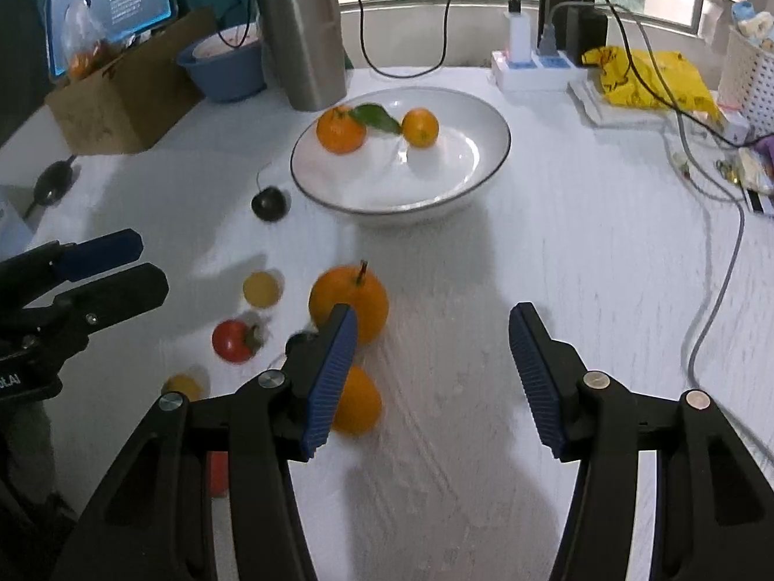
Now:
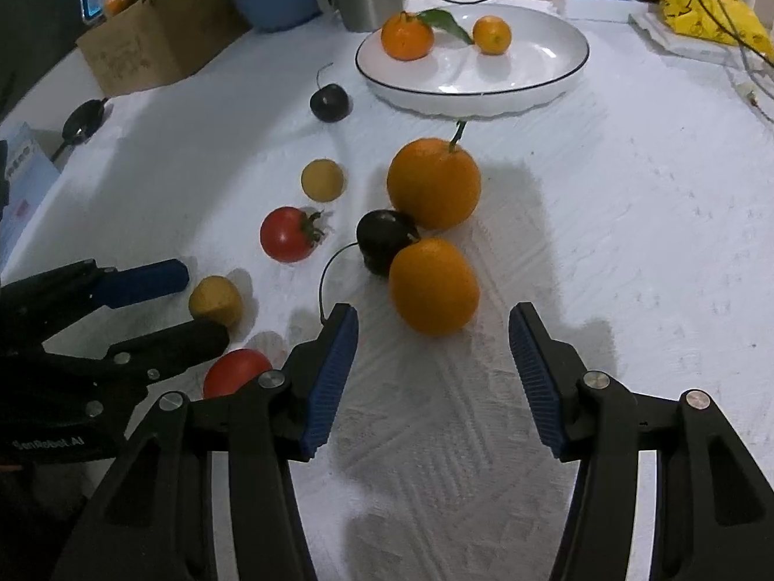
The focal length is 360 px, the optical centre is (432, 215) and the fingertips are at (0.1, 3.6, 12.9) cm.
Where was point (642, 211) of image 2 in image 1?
[552, 315]
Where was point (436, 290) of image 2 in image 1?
[349, 400]
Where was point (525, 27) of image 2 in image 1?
[454, 114]
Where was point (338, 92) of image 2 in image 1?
[276, 195]
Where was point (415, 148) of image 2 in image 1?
[328, 279]
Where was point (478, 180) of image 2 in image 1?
[384, 305]
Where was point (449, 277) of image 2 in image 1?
[357, 393]
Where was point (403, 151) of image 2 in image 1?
[320, 280]
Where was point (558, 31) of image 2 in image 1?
[484, 121]
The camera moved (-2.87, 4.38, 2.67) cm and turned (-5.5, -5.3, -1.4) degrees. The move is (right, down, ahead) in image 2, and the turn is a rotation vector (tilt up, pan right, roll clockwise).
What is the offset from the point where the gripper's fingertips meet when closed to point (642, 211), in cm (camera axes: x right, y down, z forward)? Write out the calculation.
Same point in image 1: (552, 315)
Lens distortion: too large to triangulate
Depth ≈ 16.3 cm
Right of the camera ≈ 10.8 cm
Down from the camera ≈ -0.2 cm
Offset = (right, down, depth) − fingertips = (10.8, -0.2, 16.3) − (0.1, 3.6, 12.9) = (10.7, -3.8, 3.4) cm
Would closing now pinch that exact spot? no
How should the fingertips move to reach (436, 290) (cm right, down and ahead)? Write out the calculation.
Same point in image 1: (349, 400)
Lens distortion: too large to triangulate
Depth ≈ 12.5 cm
Right of the camera = (x − centre x) × depth / focal length = (436 − 432) × 12.5 / 360 = 0.1 cm
Down from the camera = (y − centre y) × depth / focal length = (290 − 215) × 12.5 / 360 = 2.6 cm
Offset = (right, down, depth) − fingertips = (0.1, 2.6, 12.5) − (0.1, 3.6, 12.9) = (0.0, -1.0, -0.4) cm
Would closing now pinch that exact spot? maybe
